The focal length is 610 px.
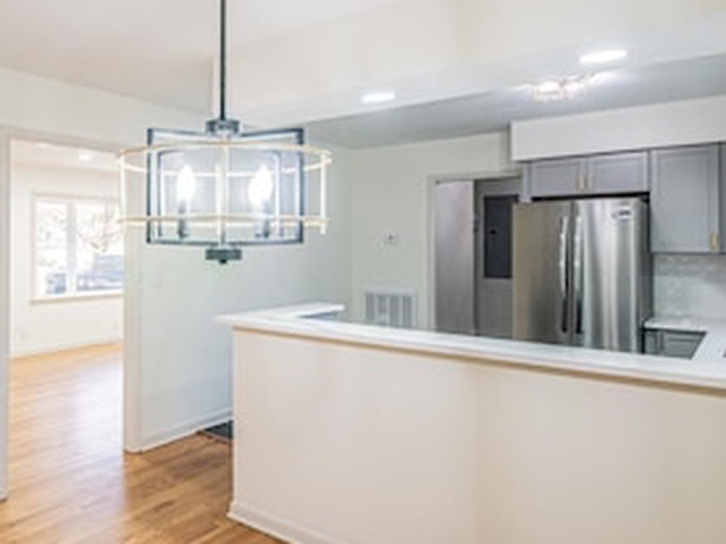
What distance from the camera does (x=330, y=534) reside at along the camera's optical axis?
2.97 meters

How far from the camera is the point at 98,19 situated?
8.13 ft

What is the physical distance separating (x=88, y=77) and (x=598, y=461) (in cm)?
304

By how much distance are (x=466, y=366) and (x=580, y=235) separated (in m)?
2.49

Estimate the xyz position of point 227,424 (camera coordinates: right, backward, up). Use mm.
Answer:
(-1111, -4733, -1179)

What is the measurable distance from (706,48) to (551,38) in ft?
1.77

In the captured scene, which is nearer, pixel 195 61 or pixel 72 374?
pixel 195 61

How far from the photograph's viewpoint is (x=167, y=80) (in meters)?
3.43

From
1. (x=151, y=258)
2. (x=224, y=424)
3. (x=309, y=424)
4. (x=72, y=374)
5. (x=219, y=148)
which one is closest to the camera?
(x=219, y=148)

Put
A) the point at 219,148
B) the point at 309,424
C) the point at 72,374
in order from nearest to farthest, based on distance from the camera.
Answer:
the point at 219,148
the point at 309,424
the point at 72,374

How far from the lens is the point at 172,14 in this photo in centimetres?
255

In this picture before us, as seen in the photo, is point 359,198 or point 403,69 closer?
point 403,69

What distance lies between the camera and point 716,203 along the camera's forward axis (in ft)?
15.6

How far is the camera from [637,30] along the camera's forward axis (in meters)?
2.26

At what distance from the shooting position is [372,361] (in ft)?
9.36

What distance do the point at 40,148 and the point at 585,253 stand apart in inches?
204

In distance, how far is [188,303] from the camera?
433 centimetres

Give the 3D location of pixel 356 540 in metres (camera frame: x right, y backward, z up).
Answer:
(-0.09, -2.91, -1.19)

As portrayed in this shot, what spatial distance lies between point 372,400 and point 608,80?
249 centimetres

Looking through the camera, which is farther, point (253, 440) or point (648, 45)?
point (253, 440)

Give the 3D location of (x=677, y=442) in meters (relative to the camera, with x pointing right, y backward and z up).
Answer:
(0.94, -2.35, -0.53)

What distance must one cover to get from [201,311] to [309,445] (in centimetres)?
177

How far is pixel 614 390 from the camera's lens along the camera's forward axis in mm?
2422
